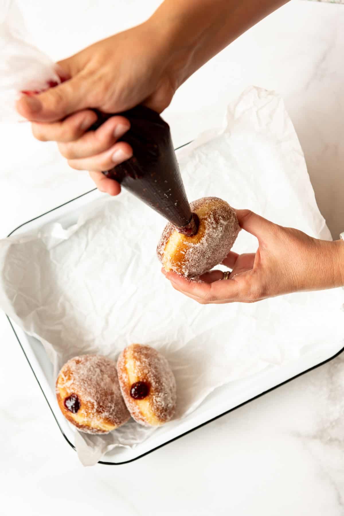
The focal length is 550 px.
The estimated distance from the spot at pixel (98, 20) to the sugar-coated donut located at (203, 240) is 42.2 cm.
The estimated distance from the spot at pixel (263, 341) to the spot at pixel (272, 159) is 23.1 cm.
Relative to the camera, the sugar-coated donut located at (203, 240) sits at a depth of 53.0 cm.
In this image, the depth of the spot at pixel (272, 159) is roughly 70.6 cm.
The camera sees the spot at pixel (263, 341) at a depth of 68.0 cm.
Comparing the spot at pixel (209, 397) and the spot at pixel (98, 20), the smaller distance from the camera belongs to the spot at pixel (209, 397).
